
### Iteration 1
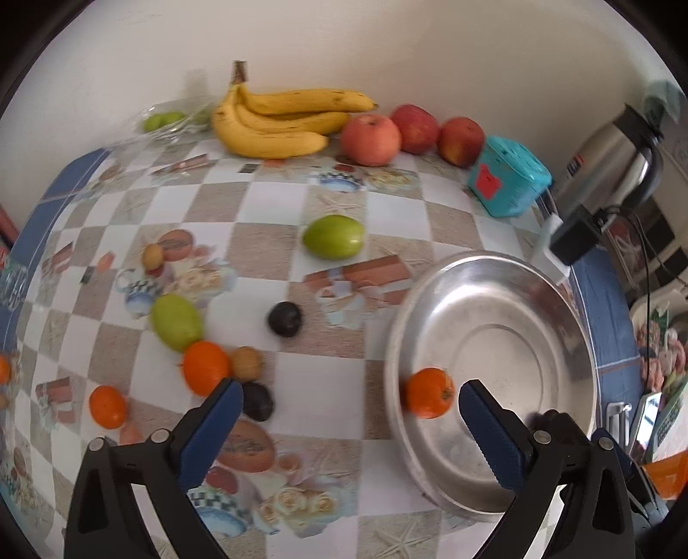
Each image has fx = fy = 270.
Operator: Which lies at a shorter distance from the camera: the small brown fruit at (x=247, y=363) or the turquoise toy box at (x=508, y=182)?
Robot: the small brown fruit
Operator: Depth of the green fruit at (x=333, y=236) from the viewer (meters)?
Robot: 0.205 m
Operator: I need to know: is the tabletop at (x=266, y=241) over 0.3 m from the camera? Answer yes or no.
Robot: no

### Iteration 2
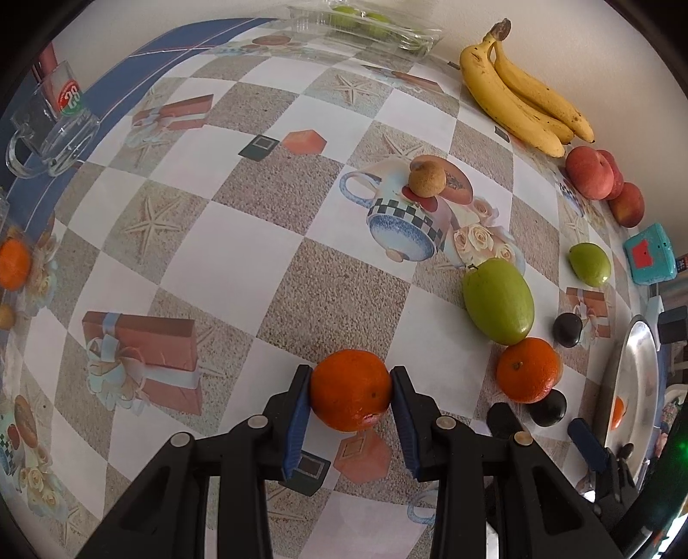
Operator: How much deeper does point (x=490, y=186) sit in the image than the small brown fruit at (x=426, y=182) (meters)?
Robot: 0.031 m

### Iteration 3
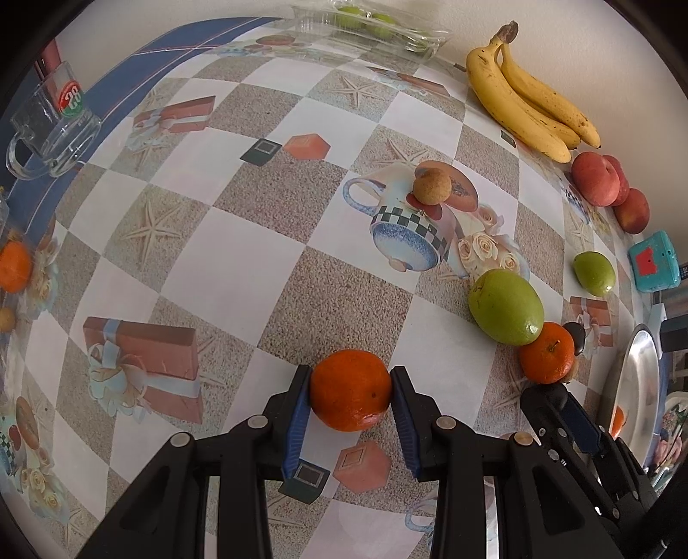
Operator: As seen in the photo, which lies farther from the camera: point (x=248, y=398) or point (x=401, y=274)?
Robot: point (x=401, y=274)
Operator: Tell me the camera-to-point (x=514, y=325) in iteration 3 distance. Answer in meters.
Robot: 0.117 m
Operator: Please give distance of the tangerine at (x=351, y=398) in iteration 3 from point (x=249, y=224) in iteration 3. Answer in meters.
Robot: 0.108 m

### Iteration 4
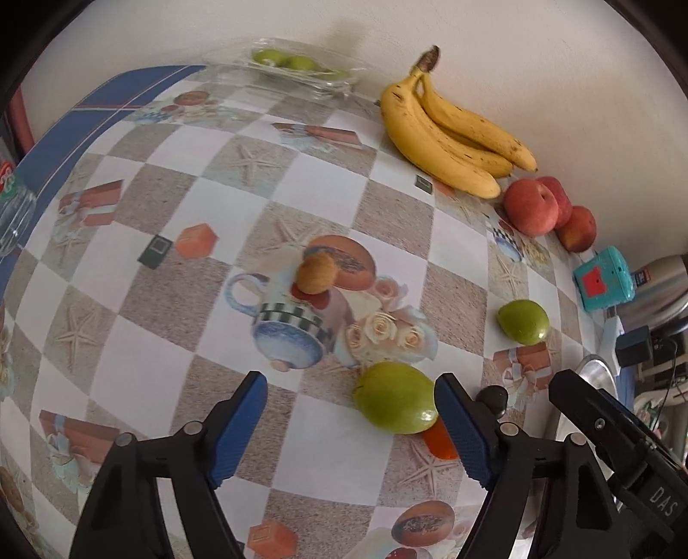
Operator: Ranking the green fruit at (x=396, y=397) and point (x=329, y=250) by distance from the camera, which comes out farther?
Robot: point (x=329, y=250)
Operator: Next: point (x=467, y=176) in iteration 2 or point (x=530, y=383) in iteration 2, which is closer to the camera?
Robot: point (x=530, y=383) in iteration 2

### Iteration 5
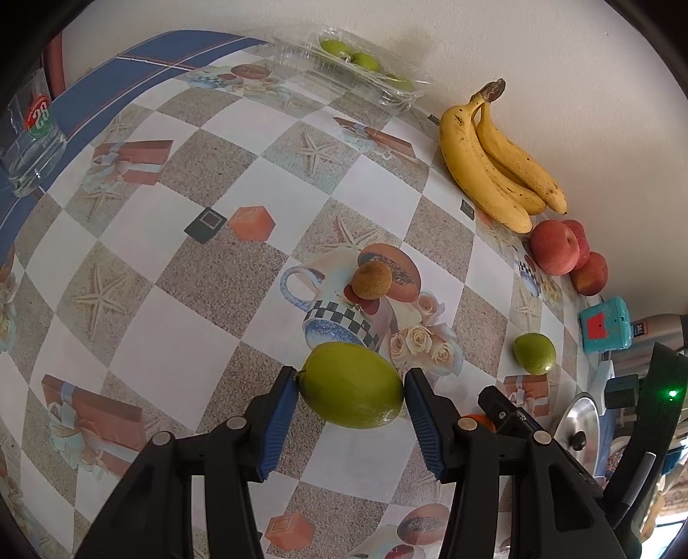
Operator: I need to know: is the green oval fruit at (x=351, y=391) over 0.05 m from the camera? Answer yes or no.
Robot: yes
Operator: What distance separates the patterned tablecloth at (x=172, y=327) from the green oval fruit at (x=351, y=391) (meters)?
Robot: 0.107 m
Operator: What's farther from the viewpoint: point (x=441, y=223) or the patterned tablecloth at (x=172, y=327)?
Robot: point (x=441, y=223)

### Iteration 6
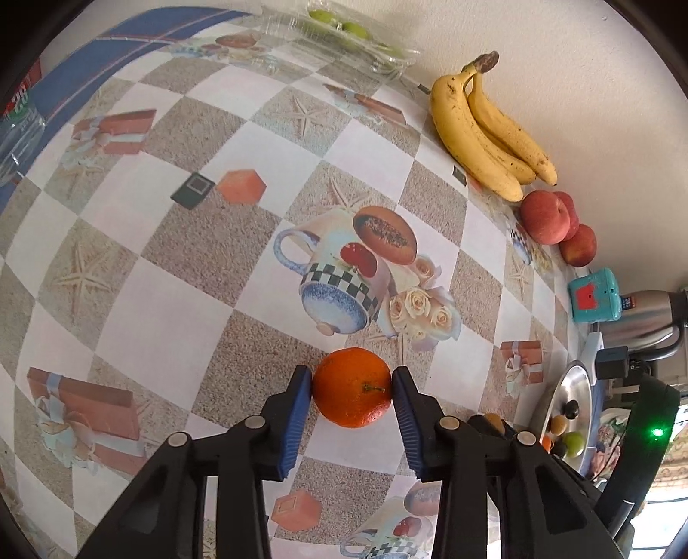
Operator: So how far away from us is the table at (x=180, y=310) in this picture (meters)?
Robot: 0.118 m
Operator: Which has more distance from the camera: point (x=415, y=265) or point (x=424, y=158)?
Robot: point (x=424, y=158)
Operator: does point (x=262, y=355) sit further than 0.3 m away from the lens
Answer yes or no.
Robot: no
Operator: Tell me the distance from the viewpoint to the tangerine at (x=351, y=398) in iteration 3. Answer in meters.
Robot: 0.094 m
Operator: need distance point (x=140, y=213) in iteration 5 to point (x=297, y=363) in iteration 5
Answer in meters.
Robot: 0.150 m
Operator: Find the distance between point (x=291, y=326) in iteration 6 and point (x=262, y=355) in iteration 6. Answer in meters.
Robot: 0.023 m
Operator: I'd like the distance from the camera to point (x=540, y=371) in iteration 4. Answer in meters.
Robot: 0.205 m
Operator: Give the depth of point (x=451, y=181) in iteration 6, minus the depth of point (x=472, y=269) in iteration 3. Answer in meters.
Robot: 0.067 m
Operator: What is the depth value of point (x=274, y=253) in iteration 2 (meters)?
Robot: 0.138 m
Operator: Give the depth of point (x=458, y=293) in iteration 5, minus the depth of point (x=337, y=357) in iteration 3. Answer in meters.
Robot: 0.103 m
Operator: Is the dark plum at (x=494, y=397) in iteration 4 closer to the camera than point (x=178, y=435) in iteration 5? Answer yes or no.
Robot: no
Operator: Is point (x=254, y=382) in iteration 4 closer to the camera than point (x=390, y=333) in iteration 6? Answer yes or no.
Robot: yes
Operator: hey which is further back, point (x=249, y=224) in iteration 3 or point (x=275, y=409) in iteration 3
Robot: point (x=249, y=224) in iteration 3
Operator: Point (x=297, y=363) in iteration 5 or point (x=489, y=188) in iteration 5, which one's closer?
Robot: point (x=297, y=363) in iteration 5
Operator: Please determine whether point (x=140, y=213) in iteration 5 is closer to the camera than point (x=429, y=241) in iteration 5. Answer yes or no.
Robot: yes
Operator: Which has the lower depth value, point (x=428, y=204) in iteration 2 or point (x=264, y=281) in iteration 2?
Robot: point (x=264, y=281) in iteration 2
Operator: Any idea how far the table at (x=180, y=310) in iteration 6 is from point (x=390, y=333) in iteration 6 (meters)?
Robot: 0.125 m
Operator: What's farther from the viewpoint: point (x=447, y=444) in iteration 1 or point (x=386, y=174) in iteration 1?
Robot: point (x=386, y=174) in iteration 1
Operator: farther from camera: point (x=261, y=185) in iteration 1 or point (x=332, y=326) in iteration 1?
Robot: point (x=261, y=185) in iteration 1
